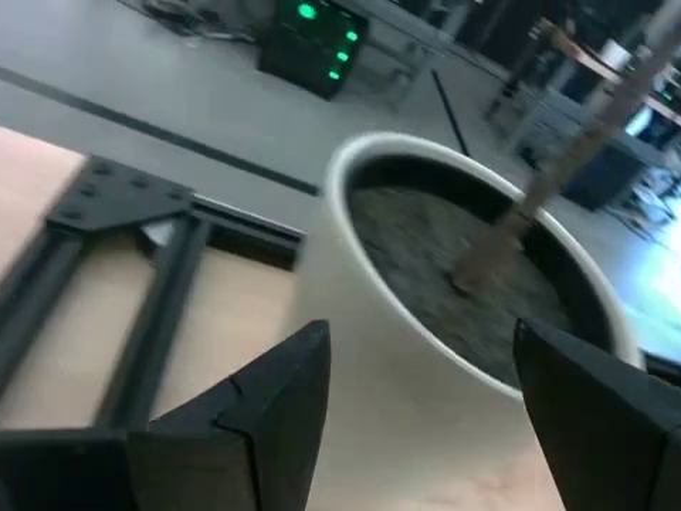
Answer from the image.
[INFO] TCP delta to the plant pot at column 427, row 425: right 0.4 cm; down 3.8 cm; forward 1.6 cm
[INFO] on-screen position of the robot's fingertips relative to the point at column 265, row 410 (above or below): above
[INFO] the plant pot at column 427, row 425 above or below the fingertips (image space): below
